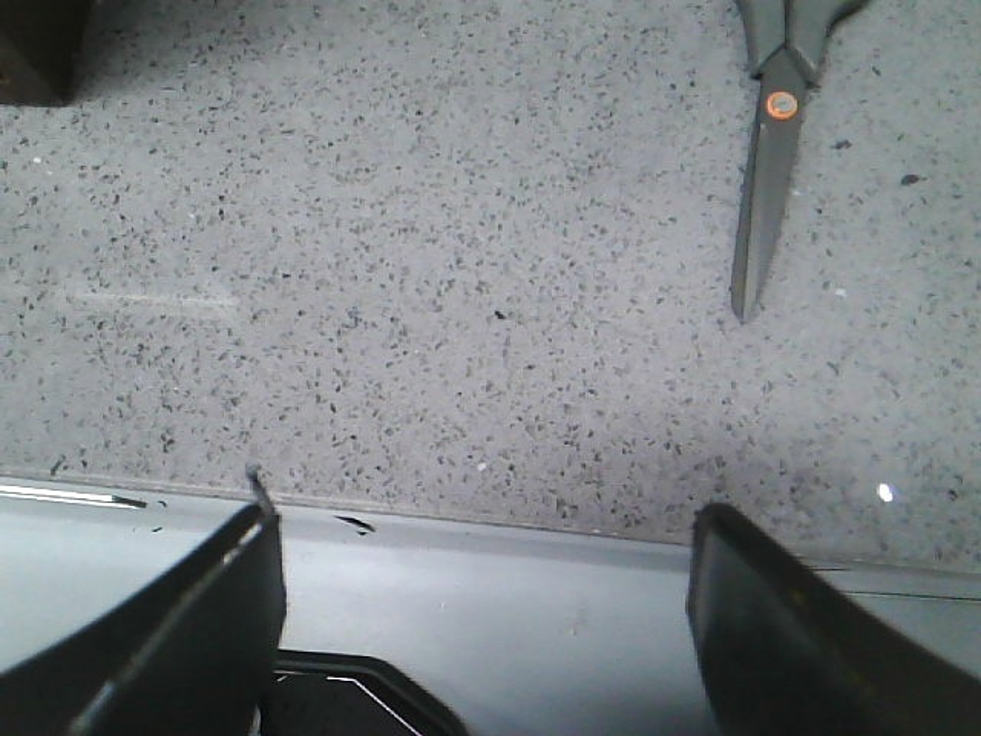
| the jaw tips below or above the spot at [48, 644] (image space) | above |
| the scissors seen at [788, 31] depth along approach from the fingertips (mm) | 202 |
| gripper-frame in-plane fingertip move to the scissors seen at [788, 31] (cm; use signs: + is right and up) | [11.0, 8.3] |
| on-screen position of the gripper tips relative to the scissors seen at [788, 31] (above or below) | below |
